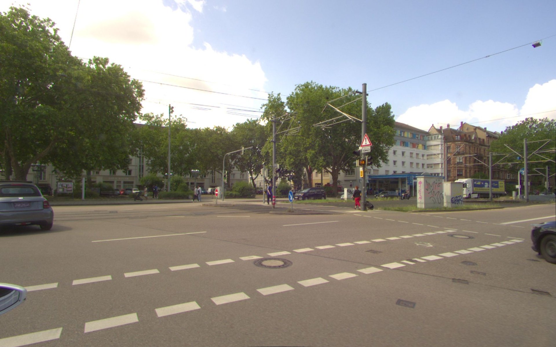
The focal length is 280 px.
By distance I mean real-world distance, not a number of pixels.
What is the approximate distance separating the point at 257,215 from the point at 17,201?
897cm

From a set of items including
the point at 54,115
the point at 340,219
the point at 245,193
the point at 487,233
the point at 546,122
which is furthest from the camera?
the point at 546,122

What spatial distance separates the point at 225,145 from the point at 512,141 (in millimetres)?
75605

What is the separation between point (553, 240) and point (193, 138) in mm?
75970

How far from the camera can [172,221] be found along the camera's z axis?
11.6 m

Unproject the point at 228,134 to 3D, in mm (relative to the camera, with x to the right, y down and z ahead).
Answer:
(-11902, -10388, 68350)

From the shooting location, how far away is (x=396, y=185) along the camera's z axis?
79.8 meters

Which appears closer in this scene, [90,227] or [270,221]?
[90,227]

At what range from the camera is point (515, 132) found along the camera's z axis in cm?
7595

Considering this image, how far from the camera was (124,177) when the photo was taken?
260ft

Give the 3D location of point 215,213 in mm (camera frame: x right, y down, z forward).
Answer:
(-3349, 1775, 15060)

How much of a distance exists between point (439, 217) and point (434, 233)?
20.1ft

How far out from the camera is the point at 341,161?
182ft

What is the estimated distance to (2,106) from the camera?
25.3m

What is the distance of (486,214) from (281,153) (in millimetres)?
36138

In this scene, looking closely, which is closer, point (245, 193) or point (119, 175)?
point (245, 193)

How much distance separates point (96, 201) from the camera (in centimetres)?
2912

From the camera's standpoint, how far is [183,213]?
48.6 ft

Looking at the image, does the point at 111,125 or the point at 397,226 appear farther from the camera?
the point at 111,125

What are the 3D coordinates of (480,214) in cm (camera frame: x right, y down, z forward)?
(1235, 213, 1737)

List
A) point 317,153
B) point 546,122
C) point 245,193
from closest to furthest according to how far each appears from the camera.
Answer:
point 245,193 < point 317,153 < point 546,122

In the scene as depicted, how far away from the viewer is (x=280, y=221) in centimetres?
1215

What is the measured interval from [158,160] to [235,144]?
1804 centimetres
